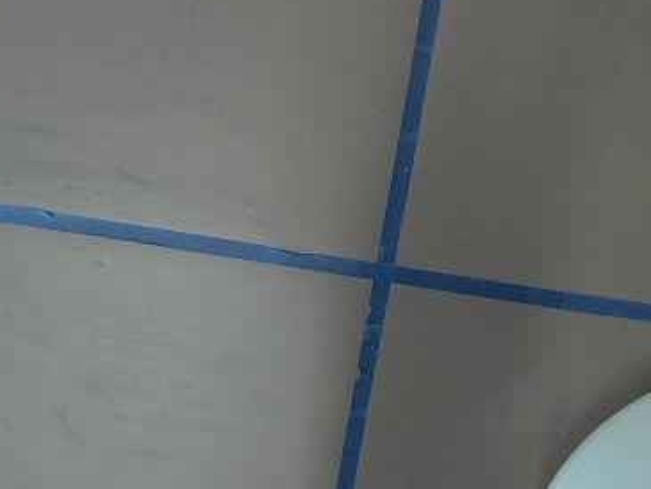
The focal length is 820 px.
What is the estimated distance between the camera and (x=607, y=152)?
44.6cm

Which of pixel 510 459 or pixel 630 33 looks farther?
pixel 510 459

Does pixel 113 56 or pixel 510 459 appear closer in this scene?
pixel 113 56

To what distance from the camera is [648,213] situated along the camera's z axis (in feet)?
1.484

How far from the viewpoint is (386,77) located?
437 millimetres

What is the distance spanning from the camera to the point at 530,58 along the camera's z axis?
17.19 inches

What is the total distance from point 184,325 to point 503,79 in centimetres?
21.6

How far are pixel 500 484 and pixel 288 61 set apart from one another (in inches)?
10.34

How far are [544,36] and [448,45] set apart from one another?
48 mm

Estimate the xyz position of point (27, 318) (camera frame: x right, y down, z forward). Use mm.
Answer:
(-170, 42, 457)

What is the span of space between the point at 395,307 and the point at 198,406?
12.4 centimetres

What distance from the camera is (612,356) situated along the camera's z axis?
466 millimetres

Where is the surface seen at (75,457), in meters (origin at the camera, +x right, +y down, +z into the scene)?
(-0.146, 0.125, 0.473)

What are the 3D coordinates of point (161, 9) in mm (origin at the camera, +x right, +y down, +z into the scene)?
(-87, -124, 428)

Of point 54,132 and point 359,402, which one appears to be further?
point 359,402

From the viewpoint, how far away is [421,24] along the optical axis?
0.433 metres

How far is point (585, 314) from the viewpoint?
18.18 inches

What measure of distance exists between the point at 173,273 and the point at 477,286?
16.6 cm

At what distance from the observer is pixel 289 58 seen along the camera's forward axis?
0.434m

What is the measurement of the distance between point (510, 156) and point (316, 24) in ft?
0.405

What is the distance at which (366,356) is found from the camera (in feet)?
1.522
